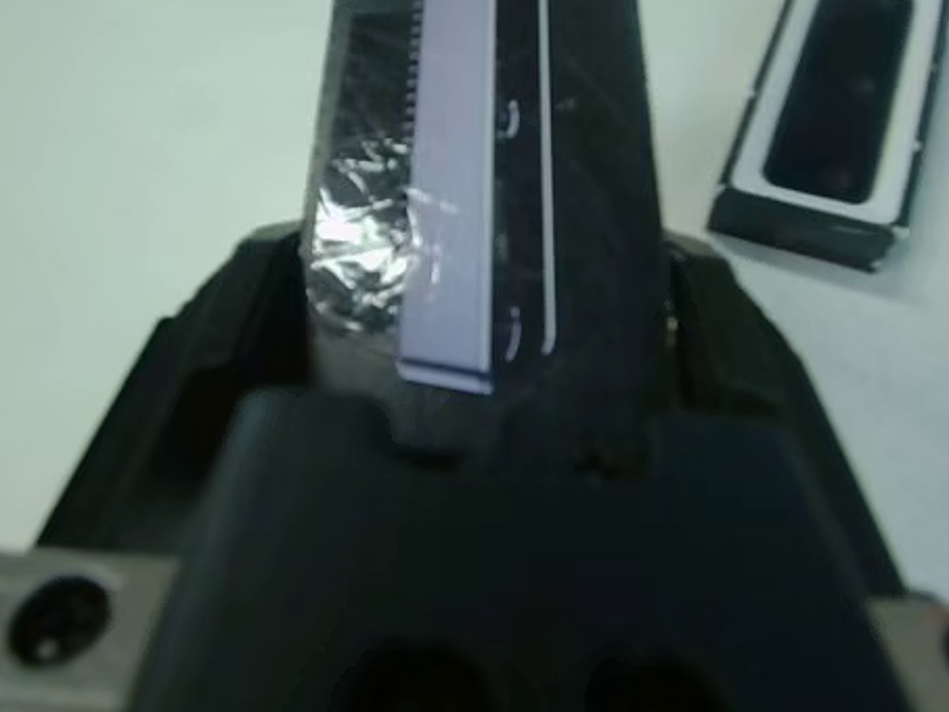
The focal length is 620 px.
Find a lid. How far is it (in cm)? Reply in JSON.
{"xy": [476, 143], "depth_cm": 9.7}
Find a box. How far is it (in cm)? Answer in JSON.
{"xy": [780, 80], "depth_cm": 19.6}
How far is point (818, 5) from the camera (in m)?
0.21
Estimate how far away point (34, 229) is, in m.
0.26
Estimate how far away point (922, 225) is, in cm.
18.7
